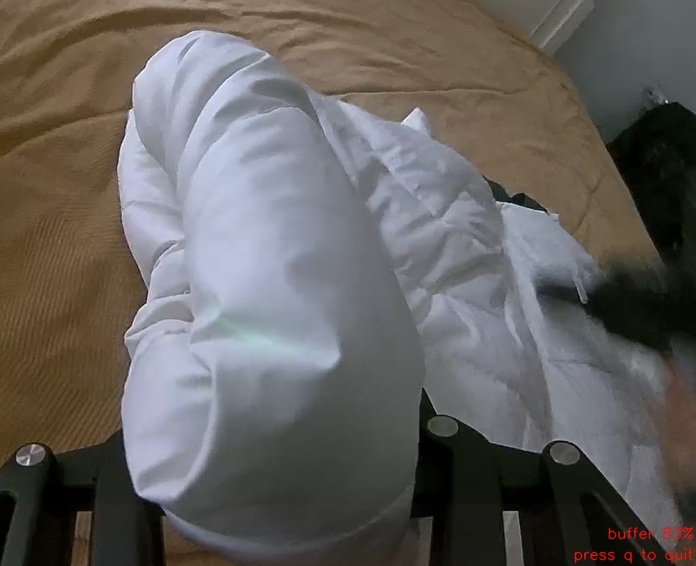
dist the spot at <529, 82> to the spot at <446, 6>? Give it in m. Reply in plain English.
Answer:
I'd say 0.293 m.
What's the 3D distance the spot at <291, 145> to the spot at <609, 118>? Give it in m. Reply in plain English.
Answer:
About 2.053 m, straight-line.
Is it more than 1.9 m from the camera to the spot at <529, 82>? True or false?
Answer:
False.
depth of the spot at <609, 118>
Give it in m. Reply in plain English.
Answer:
Close to 1.563 m.
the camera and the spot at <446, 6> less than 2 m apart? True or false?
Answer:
True.
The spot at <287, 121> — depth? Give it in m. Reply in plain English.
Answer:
Around 0.100 m.
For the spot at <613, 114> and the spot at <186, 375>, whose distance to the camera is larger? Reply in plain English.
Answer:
The spot at <613, 114>, by depth.
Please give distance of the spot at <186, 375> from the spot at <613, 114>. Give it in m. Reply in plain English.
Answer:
Close to 2.105 m.
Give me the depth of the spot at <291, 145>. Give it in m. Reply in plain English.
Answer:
0.095 m from the camera.
